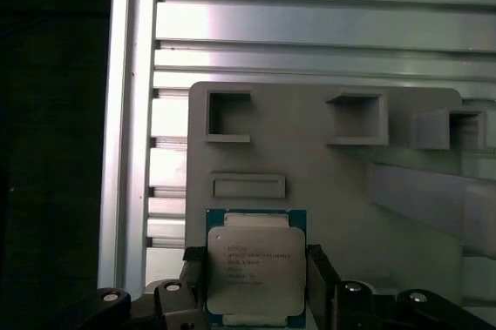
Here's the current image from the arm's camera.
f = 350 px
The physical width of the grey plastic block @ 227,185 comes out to 17 mm.
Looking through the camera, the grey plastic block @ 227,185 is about 261 mm away.
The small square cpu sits 149 mm from the camera.
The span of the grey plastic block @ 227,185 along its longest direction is 55 mm.
